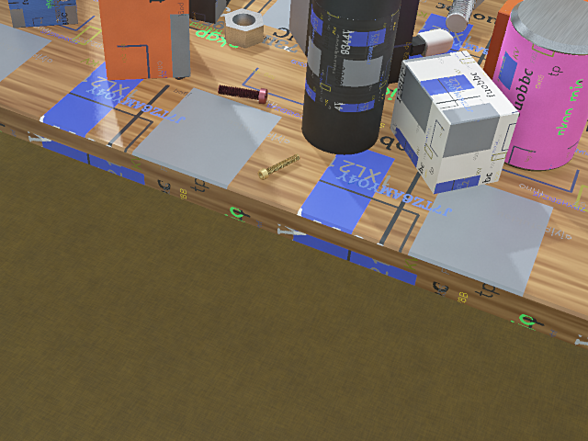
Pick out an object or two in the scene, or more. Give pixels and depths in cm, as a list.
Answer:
- box (452,121): 56.8 cm
- plug (431,43): 72.7 cm

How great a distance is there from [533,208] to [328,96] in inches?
6.56

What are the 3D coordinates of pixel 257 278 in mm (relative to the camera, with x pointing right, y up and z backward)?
(-69, -111, -1622)

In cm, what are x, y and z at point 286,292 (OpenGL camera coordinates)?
(-1.5, -13.6, -160.2)

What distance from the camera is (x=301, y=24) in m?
0.72

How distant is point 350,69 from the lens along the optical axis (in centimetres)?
58.3

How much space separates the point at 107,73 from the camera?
678mm

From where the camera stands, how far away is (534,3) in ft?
1.96

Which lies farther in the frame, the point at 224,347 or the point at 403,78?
the point at 224,347

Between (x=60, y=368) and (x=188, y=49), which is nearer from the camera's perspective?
(x=188, y=49)

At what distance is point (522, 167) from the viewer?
0.63 meters

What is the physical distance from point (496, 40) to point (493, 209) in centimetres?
15.9

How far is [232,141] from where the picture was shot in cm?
64.0

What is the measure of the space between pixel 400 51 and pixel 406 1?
4.6 centimetres

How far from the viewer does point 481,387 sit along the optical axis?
1477 millimetres

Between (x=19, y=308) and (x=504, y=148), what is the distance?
3.786 ft

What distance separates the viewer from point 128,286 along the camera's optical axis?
1.59 metres

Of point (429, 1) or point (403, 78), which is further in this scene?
point (429, 1)
